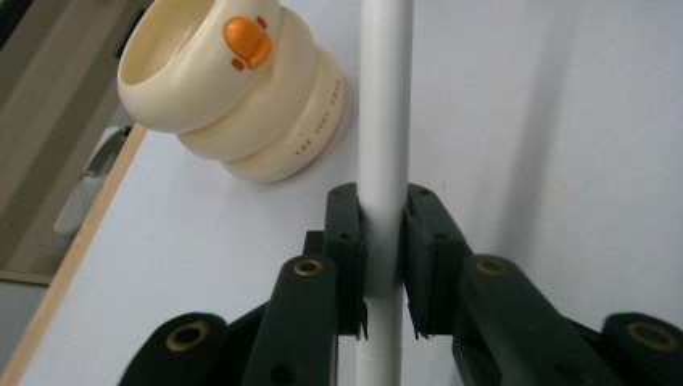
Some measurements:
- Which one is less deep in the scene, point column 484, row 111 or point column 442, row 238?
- Point column 442, row 238.
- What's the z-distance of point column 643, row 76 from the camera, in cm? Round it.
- 15 cm.
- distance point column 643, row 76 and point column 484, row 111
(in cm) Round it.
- 6 cm.
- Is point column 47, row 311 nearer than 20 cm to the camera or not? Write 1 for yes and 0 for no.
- 0
